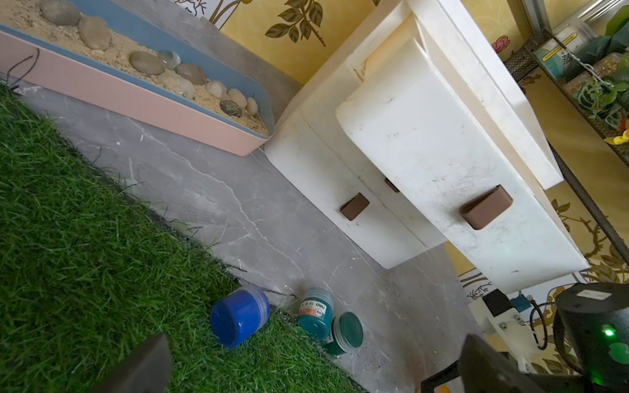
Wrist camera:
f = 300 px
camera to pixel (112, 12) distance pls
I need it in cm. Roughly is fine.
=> 27 centimetres.
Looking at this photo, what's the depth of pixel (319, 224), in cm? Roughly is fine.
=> 41 centimetres.
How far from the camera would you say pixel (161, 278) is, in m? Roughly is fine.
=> 0.22 metres.
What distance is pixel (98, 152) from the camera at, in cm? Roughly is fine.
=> 24 centimetres.
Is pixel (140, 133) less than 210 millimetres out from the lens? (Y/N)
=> N.
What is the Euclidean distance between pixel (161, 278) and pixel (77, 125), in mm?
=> 136 millimetres.
